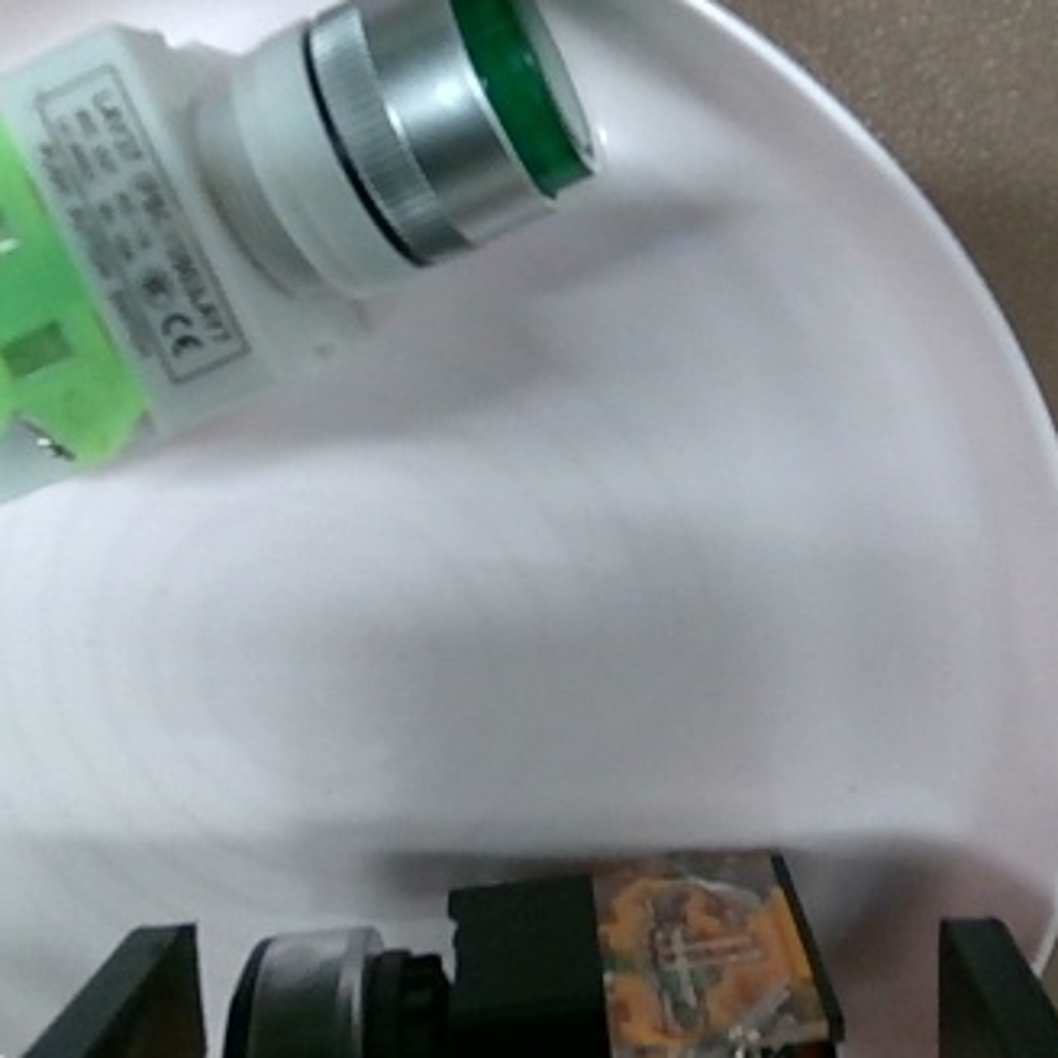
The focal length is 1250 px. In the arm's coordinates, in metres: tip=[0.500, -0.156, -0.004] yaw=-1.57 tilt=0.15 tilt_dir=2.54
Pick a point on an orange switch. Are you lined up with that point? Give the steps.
Orange switch: pixel (595, 1027)
Spot straight below the gripper: (567, 943)
Gap right in the picture ≈ 0.007 m
Gap up in the picture ≈ 0.007 m (measured parallel to the ground, though from here the point appears below the landing spot)
Picture right, in the arm's axes = (cos(yaw), sin(yaw)) = (cos(-1.57), sin(-1.57)) = (0.001, -1.000)
Picture up, in the arm's axes = (-sin(yaw), cos(yaw)) = (1.000, 0.001)
Move = gap right * picture right + gap up * picture up = 0.007 * (0.001, -1.000) + 0.007 * (1.000, 0.001) = (0.007, -0.007) m
New position = tip + move = (0.500, -0.156) + (0.007, -0.007) = (0.507, -0.163) m
Distance to move = sqrt(0.007^2 + (-0.007)^2) = 0.010 m
Lined up (within 0.02 m)? 0.010 < 0.02, so yes
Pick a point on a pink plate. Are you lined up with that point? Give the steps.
Pink plate: pixel (578, 646)
Spot straight below the gripper: (567, 943)
Gap right in the picture ≈ 0.002 m
Gap up in the picture ≈ 0.040 m
Picture right, in the arm's axes = (cos(yaw), sin(yaw)) = (cos(-1.57), sin(-1.57)) = (0.001, -1.000)
Picture up, in the arm's axes = (-sin(yaw), cos(yaw)) = (1.000, 0.001)
Move = gap right * picture right + gap up * picture up = 0.002 * (0.001, -1.000) + 0.040 * (1.000, 0.001) = (0.040, -0.002) m
New position = tip + move = (0.500, -0.156) + (0.040, -0.002) = (0.540, -0.158) m
Distance to move = sqrt(0.040^2 + (-0.002)^2) = 0.040 m
Lined up (within 0.02 m)? 0.040 >= 0.02, so no
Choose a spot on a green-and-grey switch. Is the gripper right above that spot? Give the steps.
Green-and-grey switch: pixel (227, 227)
Spot straight below the gripper: (567, 943)
Gap right in the picture ≈ -0.027 m
Gap up in the picture ≈ 0.093 m
Picture right, in the arm's axes = (cos(yaw), sin(yaw)) = (cos(-1.57), sin(-1.57)) = (0.001, -1.000)
Picture up, in the arm's axes = (-sin(yaw), cos(yaw)) = (1.000, 0.001)
Move = gap right * picture right + gap up * picture up = -0.027 * (0.001, -1.000) + 0.093 * (1.000, 0.001) = (0.093, 0.027) m
New position = tip + move = (0.500, -0.156) + (0.093, 0.027) = (0.593, -0.129) m
Distance to move = sqrt(0.093^2 + 0.027^2) = 0.097 m
Lined up (within 0.02 m)? 0.097 >= 0.02, so no
